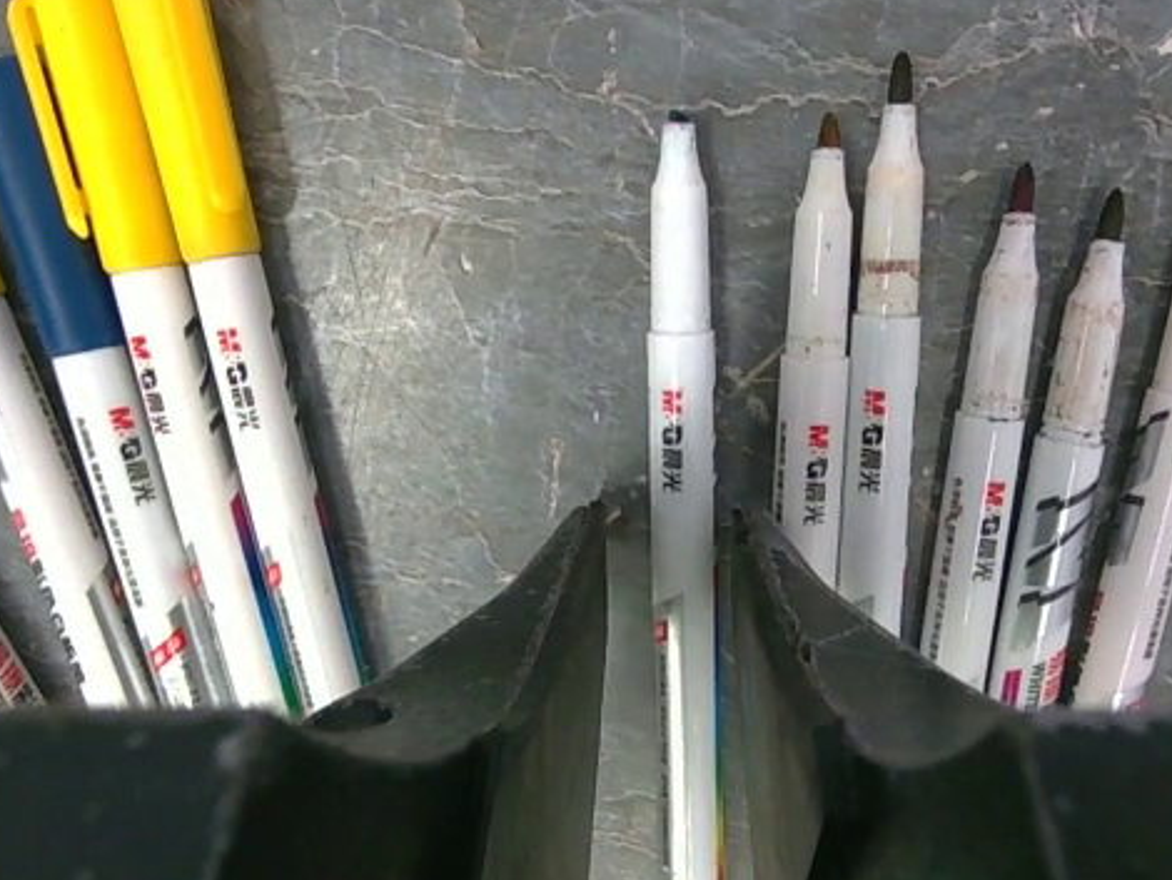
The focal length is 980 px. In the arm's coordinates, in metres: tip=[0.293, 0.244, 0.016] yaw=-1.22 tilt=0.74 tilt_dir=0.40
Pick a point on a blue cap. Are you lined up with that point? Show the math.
Blue cap: pixel (63, 277)
Going straight down, the gripper lands at: (668, 539)
Offset right in the image: about -0.088 m
Offset up in the image: about 0.040 m
Image right, in the arm's axes = (cos(yaw), sin(yaw)) = (cos(-1.22), sin(-1.22)) = (0.344, -0.939)
Image up, in the arm's axes = (-sin(yaw), cos(yaw)) = (0.939, 0.344)
Move = offset right * image right + offset up * image up = -0.088 * (0.344, -0.939) + 0.040 * (0.939, 0.344) = (0.007, 0.096) m
New position = tip + move = (0.293, 0.244) + (0.007, 0.096) = (0.300, 0.340) m
Distance to move = sqrt(0.007^2 + 0.096^2) = 0.096 m
Lined up (within 0.02 m)? 0.096 >= 0.02, so no
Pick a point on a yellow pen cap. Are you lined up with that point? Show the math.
Yellow pen cap: pixel (163, 8)
Going straight down, the gripper lands at: (668, 539)
Offset right in the image: about -0.067 m
Offset up in the image: about 0.076 m
Image right, in the arm's axes = (cos(yaw), sin(yaw)) = (cos(-1.22), sin(-1.22)) = (0.344, -0.939)
Image up, in the arm's axes = (-sin(yaw), cos(yaw)) = (0.939, 0.344)
Move = offset right * image right + offset up * image up = -0.067 * (0.344, -0.939) + 0.076 * (0.939, 0.344) = (0.048, 0.089) m
New position = tip + move = (0.293, 0.244) + (0.048, 0.089) = (0.341, 0.333) m
Distance to move = sqrt(0.048^2 + 0.089^2) = 0.101 m
Lined up (within 0.02 m)? 0.101 >= 0.02, so no
